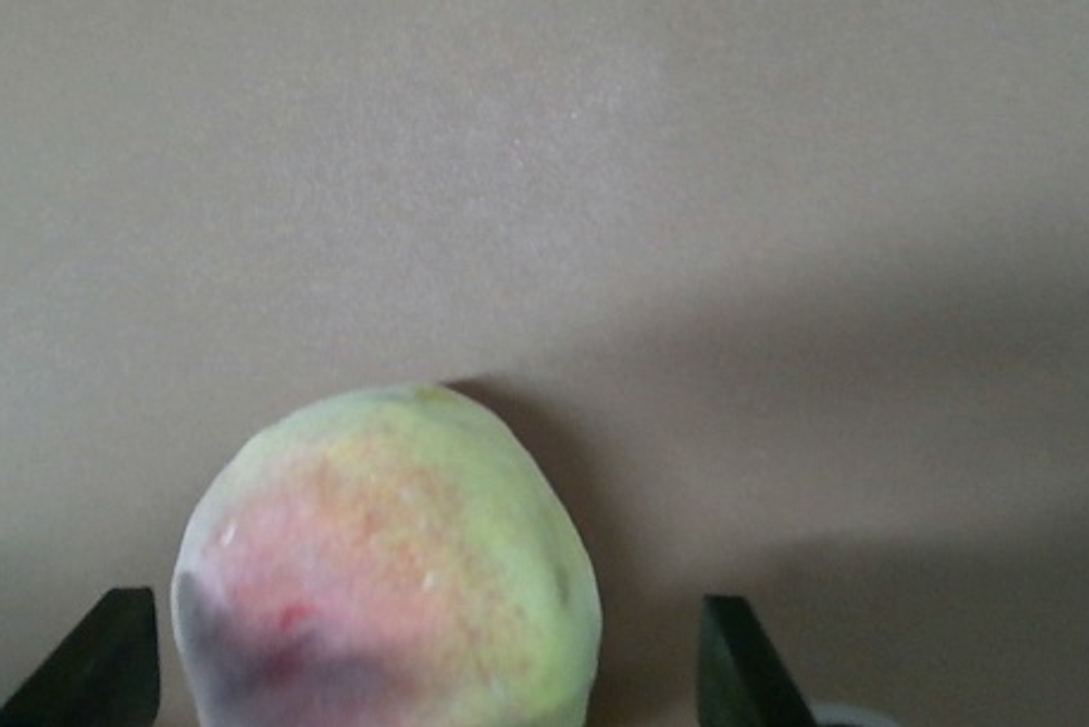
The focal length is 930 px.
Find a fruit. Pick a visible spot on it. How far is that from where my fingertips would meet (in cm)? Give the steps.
Where the fingertips would meet: pixel (436, 616), depth ≈ 16.4 cm
Fruit: pixel (387, 616), depth ≈ 14.2 cm
Forward = object depth − fingertip depth = 14.2 − 16.4 = -2.2 cm
Right of the fingertips ≈ -0.6 cm
Down from the fingertips ≈ -0.8 cm
Distance = √(forward² + right² + down²) = √((-2.2)² + (-0.6)² + (-0.8)²) = 2.4 cm
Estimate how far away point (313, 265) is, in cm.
20.4
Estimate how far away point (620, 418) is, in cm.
18.8
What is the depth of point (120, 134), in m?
0.216
